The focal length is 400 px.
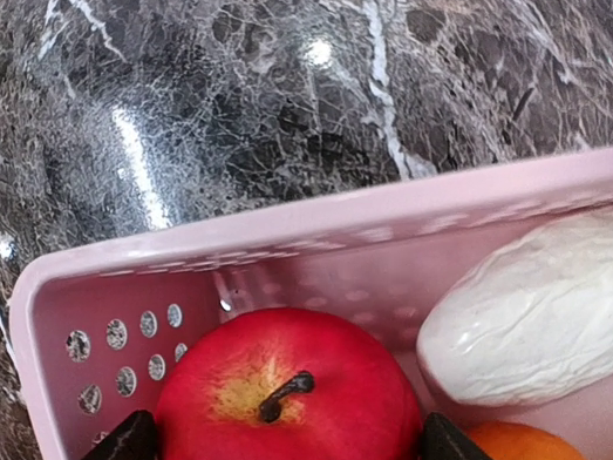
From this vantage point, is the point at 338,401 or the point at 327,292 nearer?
the point at 338,401

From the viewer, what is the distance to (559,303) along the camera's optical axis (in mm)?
87

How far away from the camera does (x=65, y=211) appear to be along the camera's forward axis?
17.5 centimetres

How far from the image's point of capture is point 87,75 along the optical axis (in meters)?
0.17

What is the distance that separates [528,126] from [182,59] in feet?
0.48

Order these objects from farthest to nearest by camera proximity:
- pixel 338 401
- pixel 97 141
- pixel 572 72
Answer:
pixel 97 141 > pixel 572 72 > pixel 338 401

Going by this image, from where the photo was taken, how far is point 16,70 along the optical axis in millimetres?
188

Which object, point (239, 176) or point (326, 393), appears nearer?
point (326, 393)

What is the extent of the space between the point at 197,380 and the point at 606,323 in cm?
10.5

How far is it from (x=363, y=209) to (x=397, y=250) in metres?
0.08

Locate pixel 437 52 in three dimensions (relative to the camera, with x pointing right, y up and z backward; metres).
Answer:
(0.051, 0.068, -0.140)

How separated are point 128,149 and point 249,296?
87 millimetres

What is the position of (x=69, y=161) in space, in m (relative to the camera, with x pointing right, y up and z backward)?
(-0.118, 0.035, -0.175)

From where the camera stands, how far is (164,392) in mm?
91

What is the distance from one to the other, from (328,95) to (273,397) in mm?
111

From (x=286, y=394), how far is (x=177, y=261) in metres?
0.04

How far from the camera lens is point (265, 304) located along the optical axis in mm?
149

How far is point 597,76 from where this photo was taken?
0.13m

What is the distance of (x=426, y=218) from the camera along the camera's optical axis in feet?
0.22

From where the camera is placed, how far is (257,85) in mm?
155

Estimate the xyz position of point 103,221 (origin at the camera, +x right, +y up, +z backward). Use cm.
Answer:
(-9.3, 0.4, -16.9)

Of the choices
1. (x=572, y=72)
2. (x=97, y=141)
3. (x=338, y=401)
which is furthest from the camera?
(x=97, y=141)

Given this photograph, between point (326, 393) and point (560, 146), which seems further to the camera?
point (560, 146)
